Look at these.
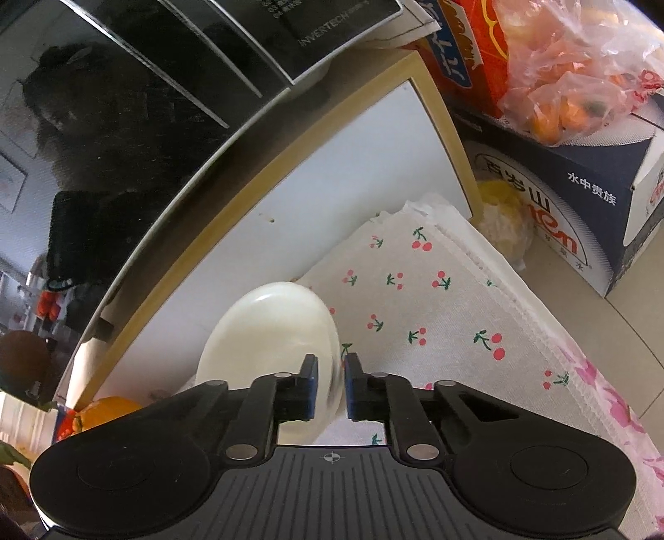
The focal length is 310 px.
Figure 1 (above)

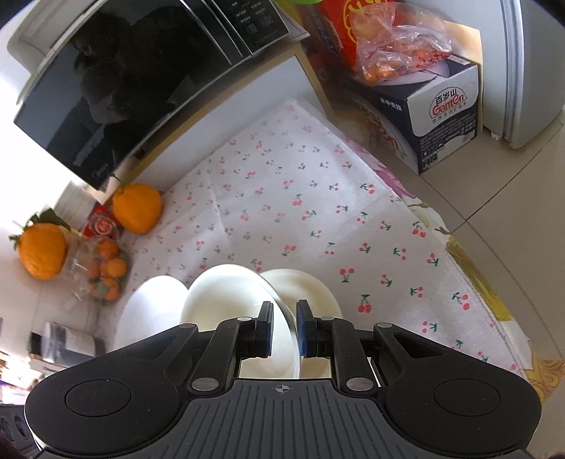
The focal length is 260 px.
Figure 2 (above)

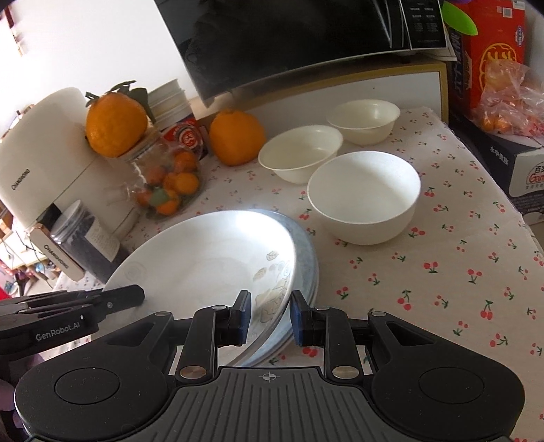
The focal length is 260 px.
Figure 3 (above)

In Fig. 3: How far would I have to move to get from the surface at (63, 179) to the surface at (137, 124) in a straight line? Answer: 0.147m.
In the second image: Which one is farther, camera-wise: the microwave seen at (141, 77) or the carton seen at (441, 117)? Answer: The carton.
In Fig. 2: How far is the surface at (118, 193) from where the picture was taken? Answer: 0.400m.
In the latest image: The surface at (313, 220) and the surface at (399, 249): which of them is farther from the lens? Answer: The surface at (313, 220).
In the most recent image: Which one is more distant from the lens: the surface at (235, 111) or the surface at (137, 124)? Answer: The surface at (235, 111).
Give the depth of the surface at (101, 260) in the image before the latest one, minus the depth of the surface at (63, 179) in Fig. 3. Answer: 0.093m.
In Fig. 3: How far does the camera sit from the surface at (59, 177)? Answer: 0.295m.
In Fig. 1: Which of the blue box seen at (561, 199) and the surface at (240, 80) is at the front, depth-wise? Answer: The surface at (240, 80).
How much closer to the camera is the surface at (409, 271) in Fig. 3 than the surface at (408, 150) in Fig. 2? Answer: 0.356m.
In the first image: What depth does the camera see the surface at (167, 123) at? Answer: 0.120m.
